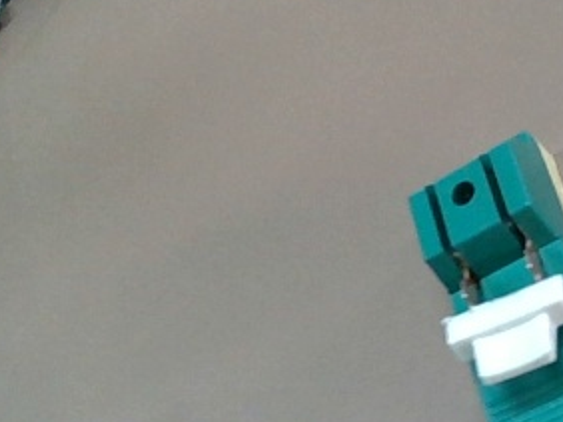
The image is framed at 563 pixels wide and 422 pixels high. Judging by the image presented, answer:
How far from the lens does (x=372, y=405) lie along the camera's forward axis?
29.4 cm

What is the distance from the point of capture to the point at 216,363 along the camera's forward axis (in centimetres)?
36.2

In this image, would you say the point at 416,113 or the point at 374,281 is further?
the point at 416,113

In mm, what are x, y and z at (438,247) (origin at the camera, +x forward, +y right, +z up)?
(242, 50, -11)

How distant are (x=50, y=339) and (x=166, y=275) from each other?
9.2 cm

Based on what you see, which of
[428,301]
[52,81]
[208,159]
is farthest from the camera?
[52,81]

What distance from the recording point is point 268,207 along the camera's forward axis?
1.251 ft

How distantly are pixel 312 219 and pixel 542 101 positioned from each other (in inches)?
4.63

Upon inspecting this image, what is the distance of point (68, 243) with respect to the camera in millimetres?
489

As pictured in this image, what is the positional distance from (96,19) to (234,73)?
18.7cm

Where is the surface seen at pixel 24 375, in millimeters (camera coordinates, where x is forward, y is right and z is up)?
(464, -141, -92)

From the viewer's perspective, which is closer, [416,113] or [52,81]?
[416,113]

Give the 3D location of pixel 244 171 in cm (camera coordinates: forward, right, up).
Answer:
(40.5, -1.7, 2.0)

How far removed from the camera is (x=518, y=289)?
0.757ft

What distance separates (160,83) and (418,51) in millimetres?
195

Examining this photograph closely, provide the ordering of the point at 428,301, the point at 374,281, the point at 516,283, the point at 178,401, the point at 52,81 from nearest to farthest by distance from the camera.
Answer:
the point at 516,283 < the point at 428,301 < the point at 374,281 < the point at 178,401 < the point at 52,81

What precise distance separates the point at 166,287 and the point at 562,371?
23.9 cm

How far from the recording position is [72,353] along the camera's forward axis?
1.446 ft

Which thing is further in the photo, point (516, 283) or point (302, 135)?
point (302, 135)

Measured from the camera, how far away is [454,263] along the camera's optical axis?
0.24 m

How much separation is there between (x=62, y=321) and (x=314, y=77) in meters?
0.20

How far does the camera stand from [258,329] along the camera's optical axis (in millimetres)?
352

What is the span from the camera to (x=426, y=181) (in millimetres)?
320
